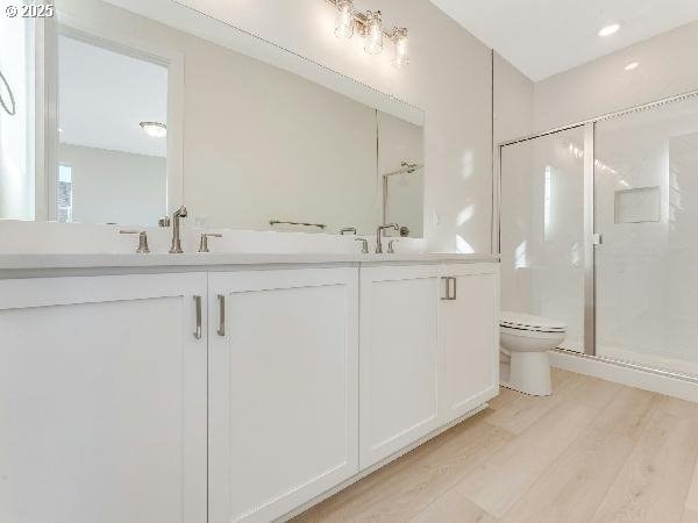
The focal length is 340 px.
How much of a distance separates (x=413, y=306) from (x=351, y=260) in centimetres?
38

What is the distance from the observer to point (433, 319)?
1444 millimetres

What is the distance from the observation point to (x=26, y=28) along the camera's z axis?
1.03 metres

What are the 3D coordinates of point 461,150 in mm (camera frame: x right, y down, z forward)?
(819, -811, 2492)

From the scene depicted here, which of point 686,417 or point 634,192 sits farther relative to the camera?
point 634,192

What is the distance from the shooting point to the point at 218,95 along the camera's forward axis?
1.37 metres

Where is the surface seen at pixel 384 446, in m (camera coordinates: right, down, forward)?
(0.13, 0.68, 1.26)

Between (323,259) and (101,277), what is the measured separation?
22.0 inches

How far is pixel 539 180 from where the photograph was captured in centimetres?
314

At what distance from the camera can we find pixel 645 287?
2.65 meters

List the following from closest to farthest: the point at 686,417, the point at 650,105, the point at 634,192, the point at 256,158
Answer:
the point at 256,158 < the point at 686,417 < the point at 650,105 < the point at 634,192

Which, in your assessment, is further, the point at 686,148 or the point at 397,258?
the point at 686,148

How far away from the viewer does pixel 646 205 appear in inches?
104

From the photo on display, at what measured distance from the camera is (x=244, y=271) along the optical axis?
90cm

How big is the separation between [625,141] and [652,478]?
99.9 inches

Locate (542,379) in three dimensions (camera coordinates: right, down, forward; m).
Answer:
(1.19, 0.73, 2.10)

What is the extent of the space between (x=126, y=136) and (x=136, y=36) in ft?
1.15

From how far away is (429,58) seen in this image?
7.34 ft

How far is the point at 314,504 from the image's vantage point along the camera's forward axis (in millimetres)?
1164

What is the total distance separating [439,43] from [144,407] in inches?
102

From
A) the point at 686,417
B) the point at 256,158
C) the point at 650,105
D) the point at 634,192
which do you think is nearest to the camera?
the point at 256,158

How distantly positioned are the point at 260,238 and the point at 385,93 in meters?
1.18

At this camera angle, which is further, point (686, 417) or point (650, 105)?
point (650, 105)
